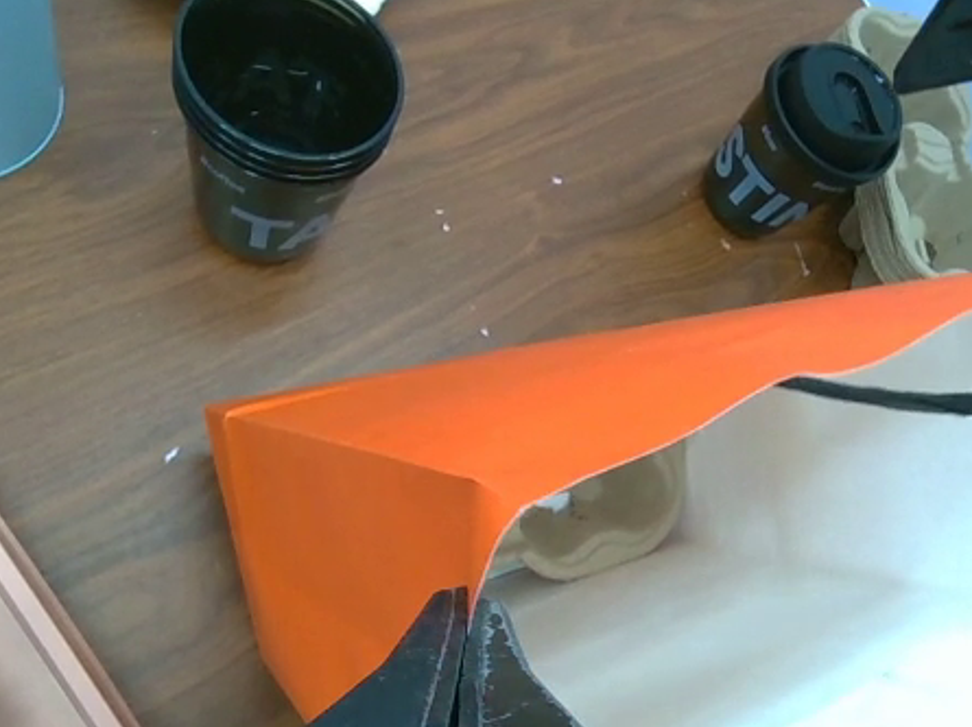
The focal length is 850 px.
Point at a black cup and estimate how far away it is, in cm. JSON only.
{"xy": [287, 73], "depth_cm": 38.4}
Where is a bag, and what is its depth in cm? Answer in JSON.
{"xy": [931, 546], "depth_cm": 32.4}
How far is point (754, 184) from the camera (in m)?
0.505
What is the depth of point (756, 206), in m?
0.518
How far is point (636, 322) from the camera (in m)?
0.504
